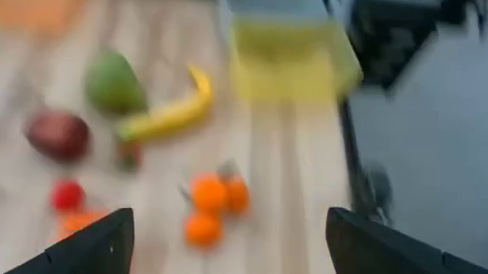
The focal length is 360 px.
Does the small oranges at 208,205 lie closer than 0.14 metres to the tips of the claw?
no
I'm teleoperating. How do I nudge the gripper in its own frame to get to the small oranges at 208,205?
0.002 metres left, 0.134 metres down and 0.268 metres forward
